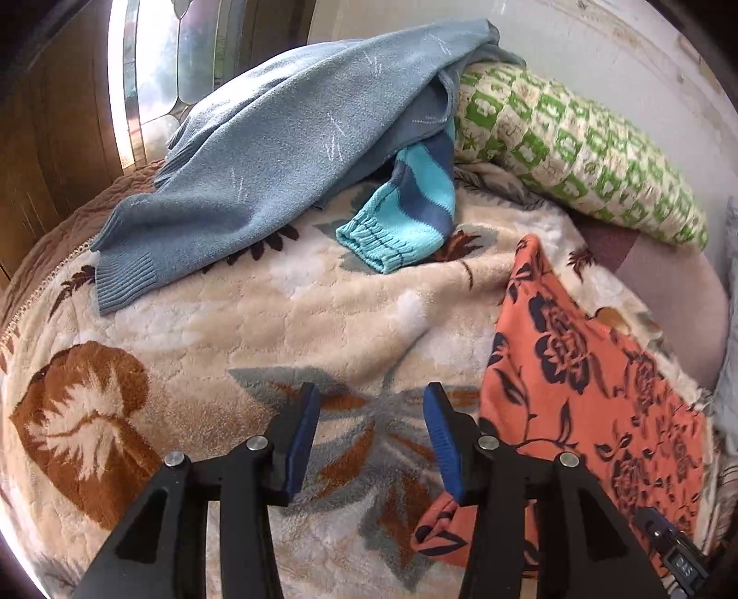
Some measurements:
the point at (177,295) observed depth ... 15.9cm
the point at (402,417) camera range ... 15.4cm
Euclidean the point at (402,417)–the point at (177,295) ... 16.4cm
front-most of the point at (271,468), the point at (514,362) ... the point at (271,468)
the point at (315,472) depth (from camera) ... 12.5cm
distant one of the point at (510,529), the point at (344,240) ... the point at (344,240)
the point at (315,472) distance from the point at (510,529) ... 10.4cm
